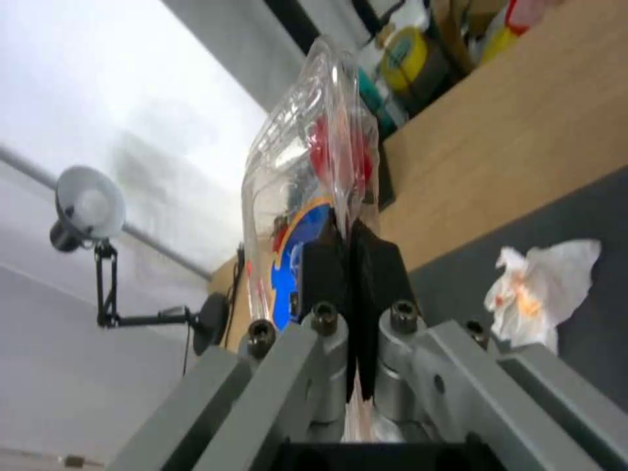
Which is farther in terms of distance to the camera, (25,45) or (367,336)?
(25,45)

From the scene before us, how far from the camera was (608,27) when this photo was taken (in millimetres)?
455

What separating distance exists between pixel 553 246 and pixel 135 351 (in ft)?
4.12

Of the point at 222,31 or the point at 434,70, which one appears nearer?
the point at 222,31

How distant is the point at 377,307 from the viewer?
0.311 ft

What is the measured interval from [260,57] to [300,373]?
0.71 meters

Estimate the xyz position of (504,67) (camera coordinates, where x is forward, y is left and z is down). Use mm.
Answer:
(551, -328, -221)

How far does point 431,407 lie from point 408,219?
0.52 m

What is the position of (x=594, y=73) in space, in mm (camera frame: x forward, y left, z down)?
(443, -391, -171)

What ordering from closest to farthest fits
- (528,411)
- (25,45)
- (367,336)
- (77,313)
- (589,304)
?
1. (528,411)
2. (367,336)
3. (589,304)
4. (25,45)
5. (77,313)

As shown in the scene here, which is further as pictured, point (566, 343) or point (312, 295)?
point (566, 343)

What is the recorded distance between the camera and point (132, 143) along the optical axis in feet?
2.37

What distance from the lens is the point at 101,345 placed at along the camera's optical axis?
3.515 feet

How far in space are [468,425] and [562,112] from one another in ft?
1.73

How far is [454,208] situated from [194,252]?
0.78 m

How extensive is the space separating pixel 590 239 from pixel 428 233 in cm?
21.1

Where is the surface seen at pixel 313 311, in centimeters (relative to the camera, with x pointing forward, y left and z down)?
(9.0, 0.1, 1.6)

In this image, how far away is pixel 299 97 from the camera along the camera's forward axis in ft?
0.49

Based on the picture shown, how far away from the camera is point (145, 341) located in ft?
3.88

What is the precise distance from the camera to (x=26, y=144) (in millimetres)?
731

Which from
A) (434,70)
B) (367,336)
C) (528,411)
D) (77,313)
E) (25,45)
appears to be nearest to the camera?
(528,411)

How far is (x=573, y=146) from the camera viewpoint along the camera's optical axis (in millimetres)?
427

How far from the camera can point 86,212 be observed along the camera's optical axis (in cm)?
60.8
